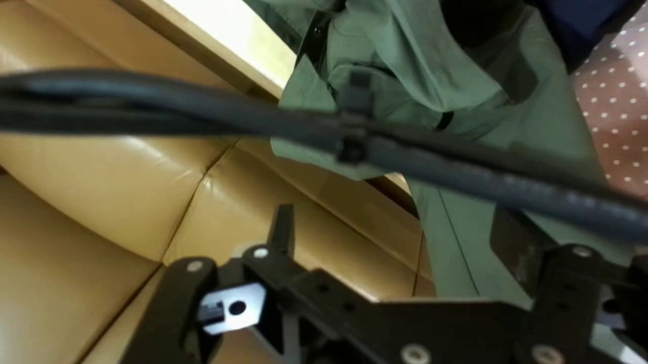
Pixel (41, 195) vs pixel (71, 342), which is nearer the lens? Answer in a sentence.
Pixel (71, 342) is the nearer one.
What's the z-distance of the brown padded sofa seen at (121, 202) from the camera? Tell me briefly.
Looks like 37.4 inches.
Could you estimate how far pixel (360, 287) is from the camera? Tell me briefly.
Roughly 35.3 inches from the viewpoint.
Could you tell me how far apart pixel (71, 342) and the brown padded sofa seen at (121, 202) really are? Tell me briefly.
Best guess: 14.2 inches.
